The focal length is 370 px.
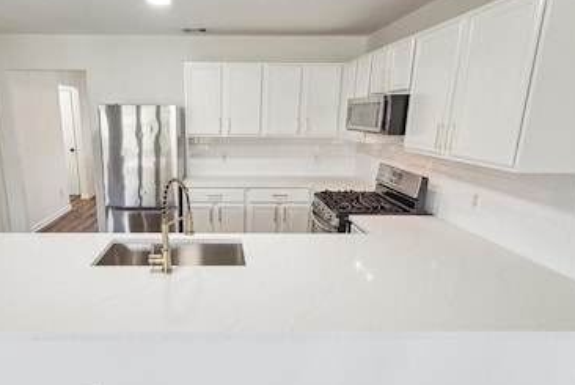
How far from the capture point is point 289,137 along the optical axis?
4.16 m

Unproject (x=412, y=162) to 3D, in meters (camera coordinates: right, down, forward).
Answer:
(0.97, -0.23, 3.31)

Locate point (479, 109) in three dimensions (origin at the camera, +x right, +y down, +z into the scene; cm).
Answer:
(89, -39, 202)

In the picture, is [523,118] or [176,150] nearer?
[523,118]

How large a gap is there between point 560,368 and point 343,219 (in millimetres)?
1421

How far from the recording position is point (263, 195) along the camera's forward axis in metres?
3.90

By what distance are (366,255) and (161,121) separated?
2611 mm

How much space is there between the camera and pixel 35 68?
386 centimetres

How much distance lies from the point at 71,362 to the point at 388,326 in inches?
51.3

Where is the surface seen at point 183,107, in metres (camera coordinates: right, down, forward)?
(-1.16, -0.91, 3.90)

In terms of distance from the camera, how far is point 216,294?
1449mm

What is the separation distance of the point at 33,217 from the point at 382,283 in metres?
4.72

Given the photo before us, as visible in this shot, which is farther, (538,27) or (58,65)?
(58,65)

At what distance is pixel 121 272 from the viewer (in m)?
1.56

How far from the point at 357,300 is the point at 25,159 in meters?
4.61

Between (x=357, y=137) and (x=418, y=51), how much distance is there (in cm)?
136

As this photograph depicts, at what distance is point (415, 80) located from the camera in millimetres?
2588

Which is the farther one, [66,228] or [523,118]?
[66,228]

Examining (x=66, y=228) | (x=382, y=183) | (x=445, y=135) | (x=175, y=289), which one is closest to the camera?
(x=175, y=289)

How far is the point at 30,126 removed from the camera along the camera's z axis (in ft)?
14.5

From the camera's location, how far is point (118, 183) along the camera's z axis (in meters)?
3.67

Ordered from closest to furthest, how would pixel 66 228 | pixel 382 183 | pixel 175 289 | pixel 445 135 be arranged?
pixel 175 289, pixel 445 135, pixel 382 183, pixel 66 228

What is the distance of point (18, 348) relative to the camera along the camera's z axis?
1.36 meters
